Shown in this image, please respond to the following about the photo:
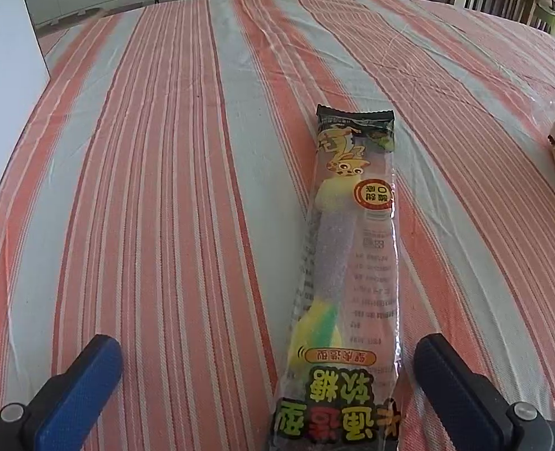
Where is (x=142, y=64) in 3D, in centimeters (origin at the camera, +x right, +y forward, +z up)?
(-11.0, 24.9, 13.5)

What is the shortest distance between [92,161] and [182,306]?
0.361 ft

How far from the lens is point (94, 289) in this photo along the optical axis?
0.412ft

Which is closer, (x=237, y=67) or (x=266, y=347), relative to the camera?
(x=266, y=347)

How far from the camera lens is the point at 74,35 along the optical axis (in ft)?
1.07

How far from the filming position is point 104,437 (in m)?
0.09

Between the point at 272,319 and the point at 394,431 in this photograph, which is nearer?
the point at 394,431

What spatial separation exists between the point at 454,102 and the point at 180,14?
1.008ft

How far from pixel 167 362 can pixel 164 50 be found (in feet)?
0.87

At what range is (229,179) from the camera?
164mm

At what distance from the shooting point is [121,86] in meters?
0.23

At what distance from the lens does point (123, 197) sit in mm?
157

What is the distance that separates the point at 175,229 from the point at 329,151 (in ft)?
0.26

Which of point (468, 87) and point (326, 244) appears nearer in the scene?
point (326, 244)

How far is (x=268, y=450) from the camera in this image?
0.271 ft

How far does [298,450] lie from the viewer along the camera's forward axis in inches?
3.17

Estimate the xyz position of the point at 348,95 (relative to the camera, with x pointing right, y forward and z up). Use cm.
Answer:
(4.8, 21.6, 8.7)
